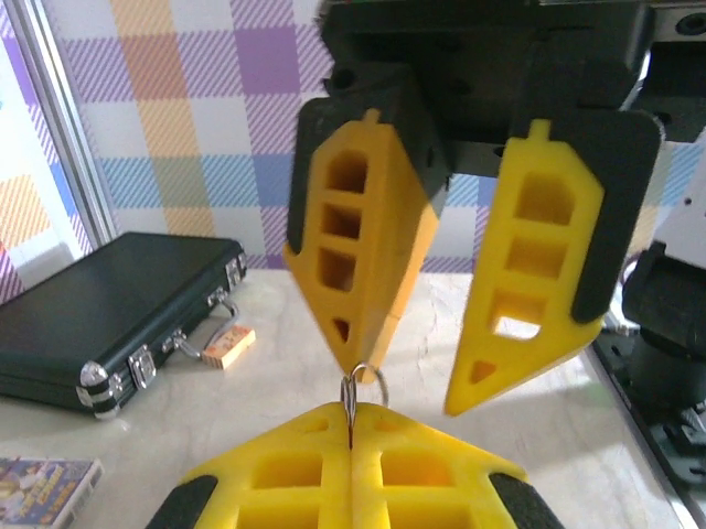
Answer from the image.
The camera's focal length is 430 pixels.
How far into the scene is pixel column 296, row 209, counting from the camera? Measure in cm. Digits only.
11.1

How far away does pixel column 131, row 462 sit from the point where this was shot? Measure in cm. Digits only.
37.0

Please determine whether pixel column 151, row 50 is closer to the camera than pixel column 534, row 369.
No

